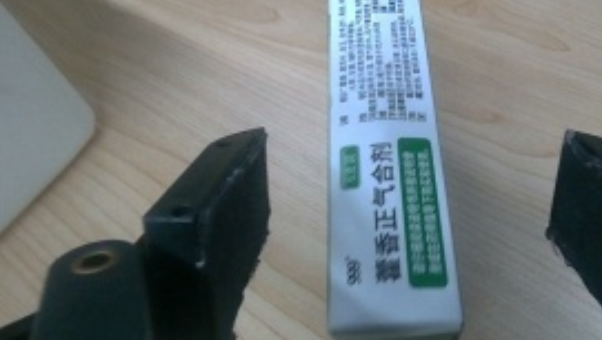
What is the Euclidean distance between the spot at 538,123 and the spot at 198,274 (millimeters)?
Best guess: 190 mm.

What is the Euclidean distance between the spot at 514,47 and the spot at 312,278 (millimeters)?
Best guess: 154 mm.

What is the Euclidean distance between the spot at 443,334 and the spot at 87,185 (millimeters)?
Best guess: 190 mm.

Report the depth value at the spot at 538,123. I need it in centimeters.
Roughly 21.3 cm from the viewpoint.

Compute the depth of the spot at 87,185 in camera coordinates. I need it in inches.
Looks like 9.3 in.

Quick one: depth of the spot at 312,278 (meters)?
Depth: 0.199 m.

